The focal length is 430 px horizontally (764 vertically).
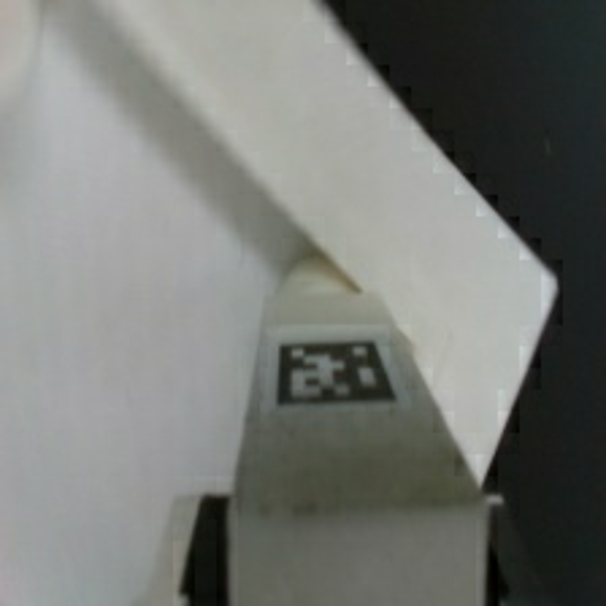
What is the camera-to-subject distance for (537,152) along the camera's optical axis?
0.13m

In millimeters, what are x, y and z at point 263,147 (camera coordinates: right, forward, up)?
(-11, 105, 21)

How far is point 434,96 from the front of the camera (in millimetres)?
132

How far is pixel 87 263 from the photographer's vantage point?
0.14m

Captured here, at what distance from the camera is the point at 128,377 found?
0.14m

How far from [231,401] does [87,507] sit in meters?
0.06

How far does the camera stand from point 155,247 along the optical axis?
0.445 feet

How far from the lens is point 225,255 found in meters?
0.14

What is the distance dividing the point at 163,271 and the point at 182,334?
1.3 cm

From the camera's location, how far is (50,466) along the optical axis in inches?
5.77

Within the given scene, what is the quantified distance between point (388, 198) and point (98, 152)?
88 mm

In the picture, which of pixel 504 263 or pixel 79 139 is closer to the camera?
pixel 504 263

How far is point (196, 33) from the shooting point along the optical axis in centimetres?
10.1

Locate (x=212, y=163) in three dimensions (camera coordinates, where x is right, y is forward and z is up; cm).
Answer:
(-2.9, 13.2, 2.3)

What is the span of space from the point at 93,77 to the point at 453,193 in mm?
105

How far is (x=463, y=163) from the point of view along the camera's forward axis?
0.13 meters

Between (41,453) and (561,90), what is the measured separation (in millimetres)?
181

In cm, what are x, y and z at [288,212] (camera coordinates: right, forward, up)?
(-0.5, 10.8, 1.2)

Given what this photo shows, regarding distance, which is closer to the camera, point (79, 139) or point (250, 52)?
point (250, 52)

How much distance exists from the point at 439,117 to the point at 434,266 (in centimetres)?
3.6

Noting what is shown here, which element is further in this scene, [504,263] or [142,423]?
[142,423]
